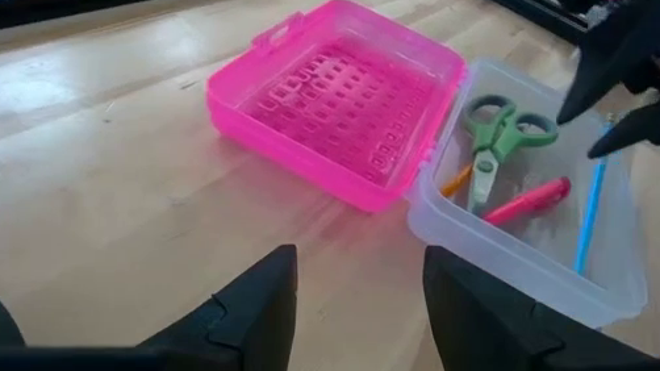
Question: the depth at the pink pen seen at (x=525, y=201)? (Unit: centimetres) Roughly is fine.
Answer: In camera coordinates, the pink pen seen at (x=525, y=201) has a depth of 29 centimetres.

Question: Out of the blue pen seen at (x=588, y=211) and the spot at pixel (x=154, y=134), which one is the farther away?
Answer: Between the blue pen seen at (x=588, y=211) and the spot at pixel (x=154, y=134), the greater distance from the camera belongs to the blue pen seen at (x=588, y=211).

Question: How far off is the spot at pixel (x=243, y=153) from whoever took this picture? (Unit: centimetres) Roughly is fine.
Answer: Relative to the camera, the spot at pixel (x=243, y=153) sits at a depth of 26 centimetres.

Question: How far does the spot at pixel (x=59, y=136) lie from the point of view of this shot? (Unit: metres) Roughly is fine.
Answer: The spot at pixel (x=59, y=136) is at a depth of 0.23 metres.

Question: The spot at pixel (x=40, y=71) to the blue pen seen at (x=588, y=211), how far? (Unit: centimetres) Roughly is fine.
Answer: Going straight from the spot at pixel (x=40, y=71) to the blue pen seen at (x=588, y=211) covers 38 centimetres.

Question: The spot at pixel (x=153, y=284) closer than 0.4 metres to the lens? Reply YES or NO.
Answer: YES.

